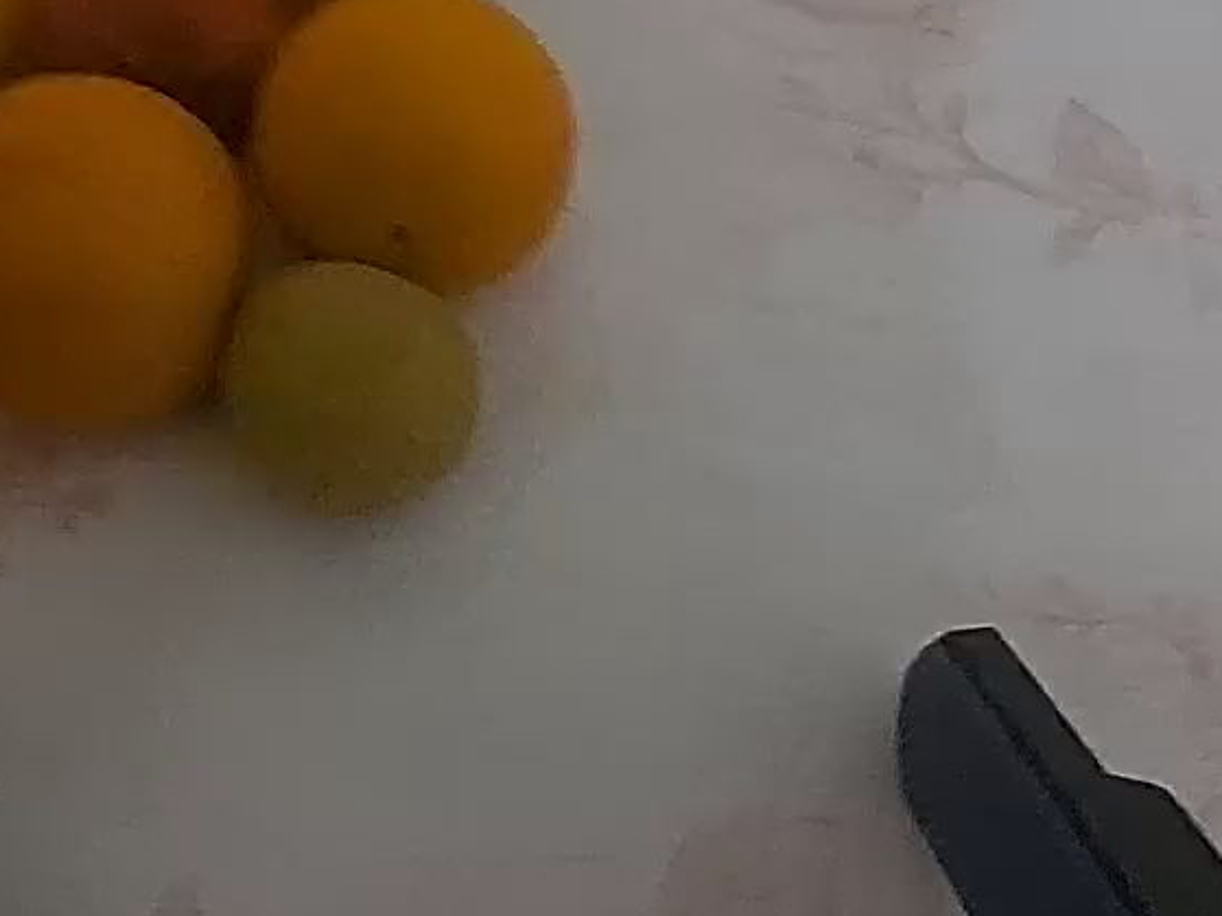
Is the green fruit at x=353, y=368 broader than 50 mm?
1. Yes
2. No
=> 2
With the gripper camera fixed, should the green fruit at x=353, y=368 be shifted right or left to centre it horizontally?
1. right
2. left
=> 1
